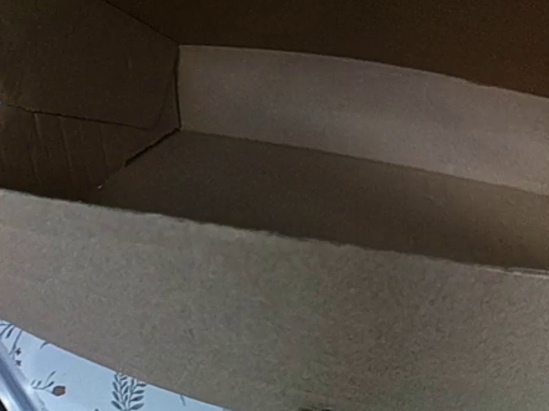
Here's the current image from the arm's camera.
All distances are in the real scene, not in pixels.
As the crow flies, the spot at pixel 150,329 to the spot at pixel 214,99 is 0.188 metres.
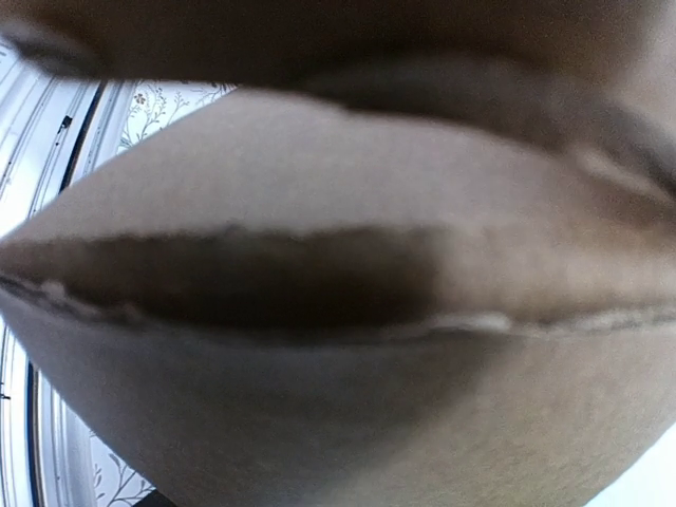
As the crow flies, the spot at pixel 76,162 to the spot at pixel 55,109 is 0.057 metres.
